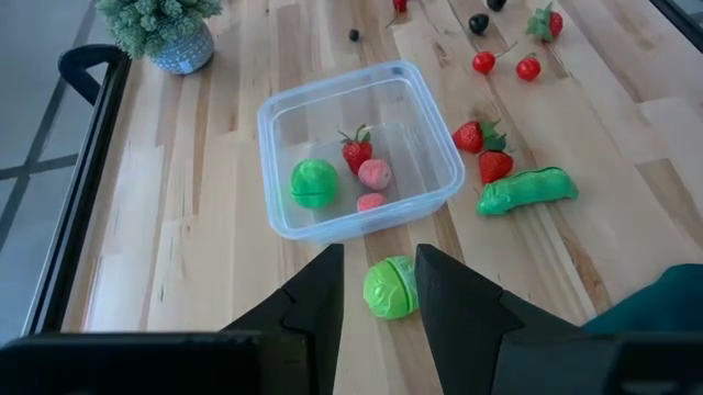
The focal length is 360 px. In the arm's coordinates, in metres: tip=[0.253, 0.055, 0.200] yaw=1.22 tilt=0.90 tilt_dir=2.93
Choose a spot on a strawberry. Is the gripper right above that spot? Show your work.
Strawberry: pixel (356, 150)
Where the gripper would land: (415, 357)
Offset right in the picture ≈ -0.041 m
Offset up in the picture ≈ 0.190 m
Picture right, in the arm's axes = (cos(yaw), sin(yaw)) = (cos(1.22), sin(1.22)) = (0.344, 0.939)
Picture up, in the arm's axes = (-sin(yaw), cos(yaw)) = (-0.939, 0.344)
Move = offset right × picture right + offset up × picture up = -0.041 × (0.344, 0.939) + 0.190 × (-0.939, 0.344) = (-0.193, 0.027) m
New position = tip + move = (0.253, 0.055) + (-0.193, 0.027) = (0.060, 0.082) m
Length of the move = √((-0.193)² + 0.027²) = 0.195 m
Lined up (within 0.02 m)? 0.195 ≥ 0.02, so no
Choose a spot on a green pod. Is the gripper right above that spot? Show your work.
Green pod: pixel (525, 189)
Where the gripper would land: (415, 357)
Offset right in the picture ≈ 0.112 m
Offset up in the picture ≈ 0.136 m
Picture right, in the arm's axes = (cos(yaw), sin(yaw)) = (cos(1.22), sin(1.22)) = (0.344, 0.939)
Picture up, in the arm's axes = (-sin(yaw), cos(yaw)) = (-0.939, 0.344)
Move = offset right × picture right + offset up × picture up = 0.112 × (0.344, 0.939) + 0.136 × (-0.939, 0.344) = (-0.089, 0.152) m
New position = tip + move = (0.253, 0.055) + (-0.089, 0.152) = (0.164, 0.207) m
Length of the move = √((-0.089)² + 0.152²) = 0.176 m
Lined up (within 0.02 m)? 0.176 ≥ 0.02, so no
